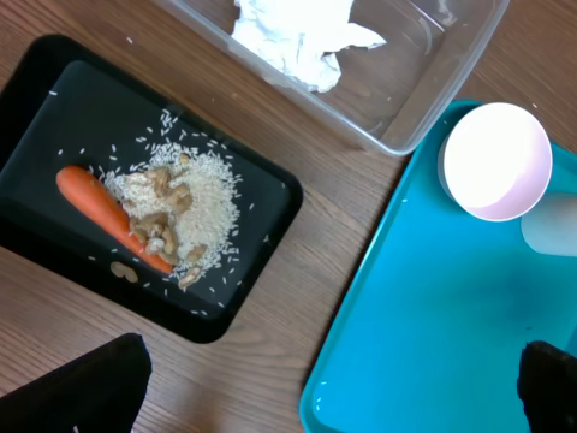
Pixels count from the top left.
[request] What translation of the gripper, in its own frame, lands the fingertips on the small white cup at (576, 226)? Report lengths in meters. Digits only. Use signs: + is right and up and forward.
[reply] [0.239, -0.106, 0.273]
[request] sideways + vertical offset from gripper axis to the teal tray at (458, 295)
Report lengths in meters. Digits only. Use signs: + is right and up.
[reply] [0.142, -0.208]
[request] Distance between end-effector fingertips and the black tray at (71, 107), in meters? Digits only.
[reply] 0.398
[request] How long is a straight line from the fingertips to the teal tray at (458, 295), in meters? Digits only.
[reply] 0.390
